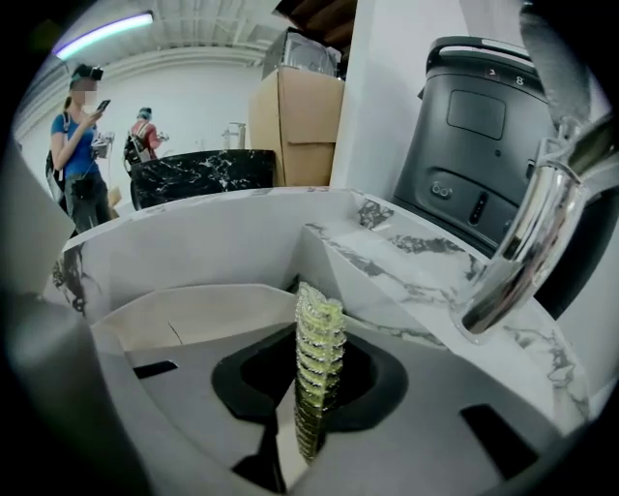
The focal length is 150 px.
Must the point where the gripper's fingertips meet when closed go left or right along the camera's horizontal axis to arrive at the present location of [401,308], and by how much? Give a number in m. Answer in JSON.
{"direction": "right", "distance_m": 0.077}

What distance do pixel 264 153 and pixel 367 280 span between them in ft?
1.915

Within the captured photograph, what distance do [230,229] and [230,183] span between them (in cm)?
46.9

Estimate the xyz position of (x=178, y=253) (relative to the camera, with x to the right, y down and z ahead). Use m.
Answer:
(-0.130, 0.002, 0.114)

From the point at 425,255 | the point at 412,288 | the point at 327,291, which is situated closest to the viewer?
the point at 412,288

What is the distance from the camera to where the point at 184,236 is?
4.36 inches

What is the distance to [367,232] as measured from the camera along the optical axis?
7.59 inches

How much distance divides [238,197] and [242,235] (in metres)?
0.041

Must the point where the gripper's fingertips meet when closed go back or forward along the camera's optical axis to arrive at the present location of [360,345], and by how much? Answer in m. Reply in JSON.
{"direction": "back", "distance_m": 0.036}

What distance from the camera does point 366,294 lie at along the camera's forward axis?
12.9cm

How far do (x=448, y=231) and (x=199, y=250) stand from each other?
1.831 feet

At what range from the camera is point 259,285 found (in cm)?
15.9

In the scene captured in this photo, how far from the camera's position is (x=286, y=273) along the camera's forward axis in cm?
22.4

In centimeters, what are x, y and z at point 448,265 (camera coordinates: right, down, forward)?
(14.1, 1.5, 12.1)

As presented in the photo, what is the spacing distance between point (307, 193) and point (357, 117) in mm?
479

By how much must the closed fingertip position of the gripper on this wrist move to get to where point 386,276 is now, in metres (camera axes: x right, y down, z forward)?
(0.075, -0.030, 0.020)

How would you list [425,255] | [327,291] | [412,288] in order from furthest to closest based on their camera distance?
[327,291] > [425,255] > [412,288]

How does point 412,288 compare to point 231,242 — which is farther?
point 231,242

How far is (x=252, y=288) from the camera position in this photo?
0.157m

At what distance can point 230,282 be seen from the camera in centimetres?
17.1

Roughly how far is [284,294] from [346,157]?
21.16 inches

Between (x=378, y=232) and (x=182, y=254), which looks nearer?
(x=182, y=254)

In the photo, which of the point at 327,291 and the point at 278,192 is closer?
the point at 278,192

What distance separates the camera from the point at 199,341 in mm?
130

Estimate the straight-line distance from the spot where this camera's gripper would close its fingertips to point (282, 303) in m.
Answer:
0.057

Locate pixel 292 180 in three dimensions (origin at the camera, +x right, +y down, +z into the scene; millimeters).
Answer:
(-81, -282, 554)

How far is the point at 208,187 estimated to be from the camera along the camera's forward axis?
438 mm
